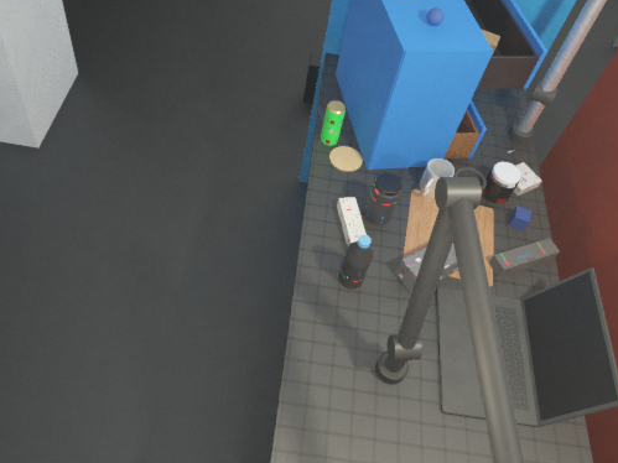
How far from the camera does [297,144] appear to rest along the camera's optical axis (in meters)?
2.674

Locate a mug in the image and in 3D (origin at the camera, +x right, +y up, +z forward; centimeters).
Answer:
(430,180), at (33.5, 14.2, 161.0)

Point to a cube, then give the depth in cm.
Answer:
[520,218], 161.5 cm

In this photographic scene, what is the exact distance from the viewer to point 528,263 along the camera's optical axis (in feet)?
5.043

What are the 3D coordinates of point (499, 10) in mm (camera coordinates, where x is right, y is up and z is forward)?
(535, 620, 1648)

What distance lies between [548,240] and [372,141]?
550mm

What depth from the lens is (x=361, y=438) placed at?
1.232 m

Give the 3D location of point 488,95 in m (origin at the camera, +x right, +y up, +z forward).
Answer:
(0.610, 0.460, 1.989)

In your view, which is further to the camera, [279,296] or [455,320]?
[279,296]

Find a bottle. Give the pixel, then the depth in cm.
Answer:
[356, 263], 136.1 cm

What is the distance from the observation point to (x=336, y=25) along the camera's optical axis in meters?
1.921

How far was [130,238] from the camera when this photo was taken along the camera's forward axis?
2.247 meters

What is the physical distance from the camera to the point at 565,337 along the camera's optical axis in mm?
1331

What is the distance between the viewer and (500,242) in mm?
1611

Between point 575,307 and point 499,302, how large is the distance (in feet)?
0.609

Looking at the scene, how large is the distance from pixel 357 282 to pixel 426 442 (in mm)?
399

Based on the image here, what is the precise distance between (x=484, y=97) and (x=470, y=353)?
98.2 centimetres

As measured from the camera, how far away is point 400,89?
1.475 metres
